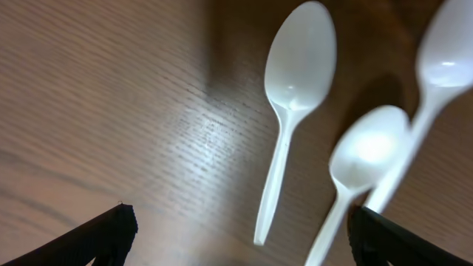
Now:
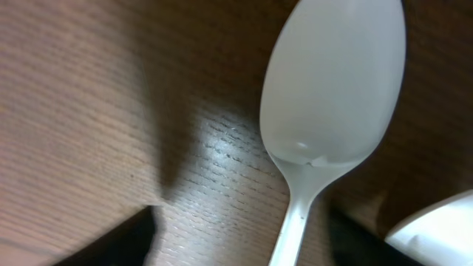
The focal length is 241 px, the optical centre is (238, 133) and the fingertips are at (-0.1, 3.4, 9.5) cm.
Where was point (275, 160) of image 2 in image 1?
[273, 105]
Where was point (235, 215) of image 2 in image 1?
[244, 150]
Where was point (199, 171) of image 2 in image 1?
[224, 115]
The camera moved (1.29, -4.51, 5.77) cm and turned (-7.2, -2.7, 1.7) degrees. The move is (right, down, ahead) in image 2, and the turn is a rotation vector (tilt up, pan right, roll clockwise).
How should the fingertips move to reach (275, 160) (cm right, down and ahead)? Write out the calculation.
Match in image 1: (273, 105)
Lens distortion: small
With the camera's turn undone = (273, 105) rotated by (7.2, 2.7, -1.7) degrees = (284, 72)
Disparity in y = 72 - 160 = -88 px
Pixels from centre = 72 - 133 = -61 px
Depth = (focal length · move down - pixels from centre · move ahead) / disparity = (241 · (-4.51) - (-61) · 5.77) / (-88) = (-1086.91 - (-351.97)) / (-88) = -734.94 / (-88) = 8.4 cm
Right of the camera = (x - centre x) · depth / focal length = (275 - 238) · 8.4 / 241 = 1.3 cm
Down from the camera = (y - centre y) · depth / focal length = (160 - 133) · 8.4 / 241 = 0.9 cm
Offset = (right, down, depth) - fingertips = (1.3, 0.9, 8.4) - (-0.1, 3.4, 9.5) = (1.4, -2.5, -1.1) cm
Between the fingers? no
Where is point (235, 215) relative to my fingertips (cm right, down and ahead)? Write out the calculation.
Match in image 1: (244, 150)
Lens distortion: small
With the camera's turn undone = (244, 150) rotated by (7.2, 2.7, -1.7) degrees = (255, 119)
Disparity in y = 119 - 215 = -96 px
Pixels from centre = 119 - 133 = -14 px
Depth = (focal length · move down - pixels from centre · move ahead) / disparity = (241 · (-4.51) - (-14) · 5.77) / (-96) = (-1086.91 - (-80.78)) / (-96) = -1006.13 / (-96) = 10.5 cm
Right of the camera = (x - centre x) · depth / focal length = (235 - 238) · 10.5 / 241 = -0.1 cm
Down from the camera = (y - centre y) · depth / focal length = (215 - 133) · 10.5 / 241 = 3.6 cm
Offset = (right, down, depth) - fingertips = (-0.1, 3.6, 10.5) - (-0.1, 3.4, 9.5) = (0.0, 0.2, 1.0) cm
Between the fingers? maybe
